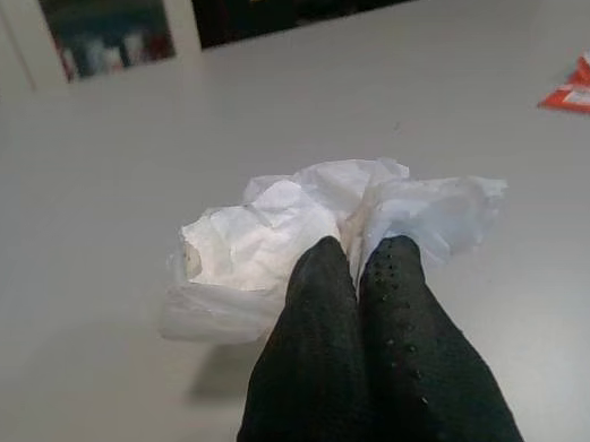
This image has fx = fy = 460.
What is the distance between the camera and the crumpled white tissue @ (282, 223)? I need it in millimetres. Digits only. 120
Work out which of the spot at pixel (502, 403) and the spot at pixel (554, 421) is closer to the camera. spot at pixel (502, 403)
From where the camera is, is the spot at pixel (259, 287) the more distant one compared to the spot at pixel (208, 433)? No
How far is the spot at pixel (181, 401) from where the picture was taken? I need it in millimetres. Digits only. 149
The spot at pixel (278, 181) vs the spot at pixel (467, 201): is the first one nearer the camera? No
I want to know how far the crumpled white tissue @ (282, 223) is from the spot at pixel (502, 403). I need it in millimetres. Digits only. 72
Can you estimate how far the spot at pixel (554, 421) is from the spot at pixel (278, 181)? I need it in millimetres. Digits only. 106
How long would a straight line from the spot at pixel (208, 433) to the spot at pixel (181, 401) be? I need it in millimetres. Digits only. 16
